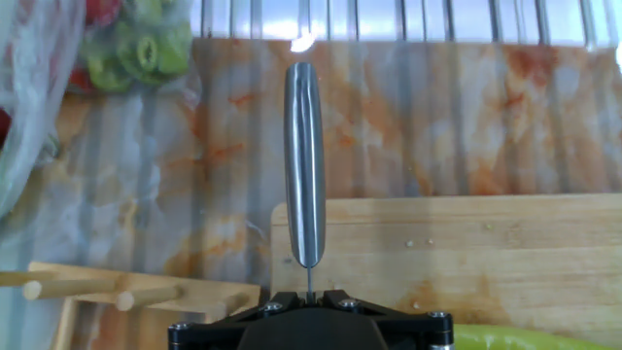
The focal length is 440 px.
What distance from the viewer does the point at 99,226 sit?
1.058 ft

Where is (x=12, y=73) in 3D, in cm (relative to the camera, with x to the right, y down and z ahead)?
(-19.4, -6.9, 28.0)

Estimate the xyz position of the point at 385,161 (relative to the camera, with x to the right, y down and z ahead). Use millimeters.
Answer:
(55, -15, 342)

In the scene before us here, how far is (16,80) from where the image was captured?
0.269 m

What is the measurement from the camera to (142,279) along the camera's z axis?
0.305 metres

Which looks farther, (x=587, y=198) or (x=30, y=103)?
(x=587, y=198)

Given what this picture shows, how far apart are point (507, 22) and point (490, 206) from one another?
166 mm

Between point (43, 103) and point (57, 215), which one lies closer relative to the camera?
point (43, 103)

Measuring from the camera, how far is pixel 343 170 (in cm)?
33.9

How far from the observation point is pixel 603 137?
0.354 meters

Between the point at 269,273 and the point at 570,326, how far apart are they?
0.695 ft

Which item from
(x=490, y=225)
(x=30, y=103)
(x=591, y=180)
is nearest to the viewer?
(x=30, y=103)

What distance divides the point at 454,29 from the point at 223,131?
210 millimetres

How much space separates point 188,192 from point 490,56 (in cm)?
26.7

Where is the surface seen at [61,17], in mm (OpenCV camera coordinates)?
(-146, -94, 253)

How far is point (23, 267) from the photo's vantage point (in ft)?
1.029

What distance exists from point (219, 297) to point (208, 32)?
21.1cm

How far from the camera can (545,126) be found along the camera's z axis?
0.354m

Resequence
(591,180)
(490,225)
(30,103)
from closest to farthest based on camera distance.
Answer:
(30,103) → (490,225) → (591,180)

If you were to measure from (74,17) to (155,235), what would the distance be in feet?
0.499

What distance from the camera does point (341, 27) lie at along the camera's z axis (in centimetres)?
36.6

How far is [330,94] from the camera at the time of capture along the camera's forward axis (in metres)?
0.352

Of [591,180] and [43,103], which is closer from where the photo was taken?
[43,103]
